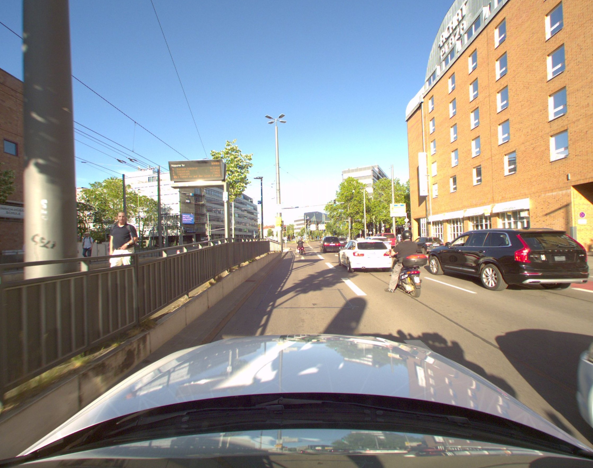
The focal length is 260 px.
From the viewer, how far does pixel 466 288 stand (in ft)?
24.4

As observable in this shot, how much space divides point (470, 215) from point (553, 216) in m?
8.09

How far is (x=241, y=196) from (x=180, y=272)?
30.7 feet

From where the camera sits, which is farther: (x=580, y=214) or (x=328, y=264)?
(x=580, y=214)

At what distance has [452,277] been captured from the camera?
31.3 ft

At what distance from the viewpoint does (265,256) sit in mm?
14349

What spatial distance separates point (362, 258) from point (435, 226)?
90.2ft

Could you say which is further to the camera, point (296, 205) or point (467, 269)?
point (296, 205)

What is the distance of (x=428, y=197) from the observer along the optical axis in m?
34.5

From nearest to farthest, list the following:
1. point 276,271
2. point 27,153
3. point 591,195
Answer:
point 27,153, point 276,271, point 591,195

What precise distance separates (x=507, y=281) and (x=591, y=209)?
16.5 metres

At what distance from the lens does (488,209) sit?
74.7 feet

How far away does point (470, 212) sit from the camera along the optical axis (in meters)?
25.6

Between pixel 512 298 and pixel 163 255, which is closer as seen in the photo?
pixel 163 255

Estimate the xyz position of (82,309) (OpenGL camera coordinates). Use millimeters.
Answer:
(-1969, -686, -2348)

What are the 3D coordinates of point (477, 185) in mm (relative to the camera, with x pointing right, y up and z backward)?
(17608, 4680, -25057)

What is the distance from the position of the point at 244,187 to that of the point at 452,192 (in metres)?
26.4

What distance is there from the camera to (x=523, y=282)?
21.0 ft

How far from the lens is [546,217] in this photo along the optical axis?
711 inches

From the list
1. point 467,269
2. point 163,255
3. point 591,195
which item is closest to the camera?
point 163,255

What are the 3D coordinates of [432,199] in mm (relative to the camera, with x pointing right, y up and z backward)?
(17735, 4434, -33461)

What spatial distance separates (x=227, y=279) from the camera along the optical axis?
6.53 m

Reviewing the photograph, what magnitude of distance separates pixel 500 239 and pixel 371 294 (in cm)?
407
